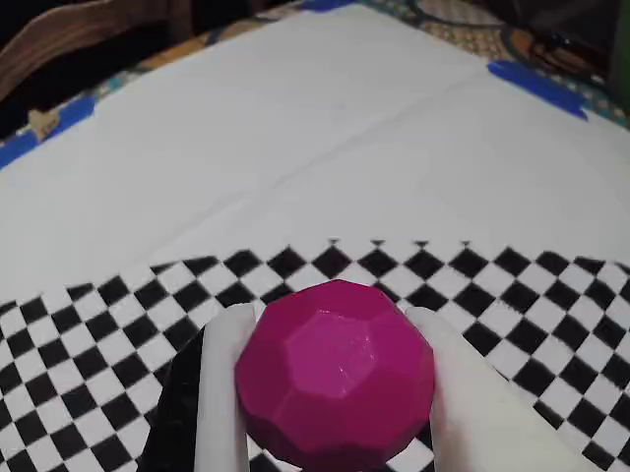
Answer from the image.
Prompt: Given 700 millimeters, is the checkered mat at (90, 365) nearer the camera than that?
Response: Yep.

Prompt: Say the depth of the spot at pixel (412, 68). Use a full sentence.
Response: The spot at pixel (412, 68) is at a depth of 503 millimeters.

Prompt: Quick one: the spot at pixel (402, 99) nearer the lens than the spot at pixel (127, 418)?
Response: Nope.

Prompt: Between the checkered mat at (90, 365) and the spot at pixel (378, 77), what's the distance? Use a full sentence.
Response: As the crow flies, the checkered mat at (90, 365) to the spot at pixel (378, 77) is 359 millimeters.

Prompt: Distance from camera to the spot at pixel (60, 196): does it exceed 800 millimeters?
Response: Nope.

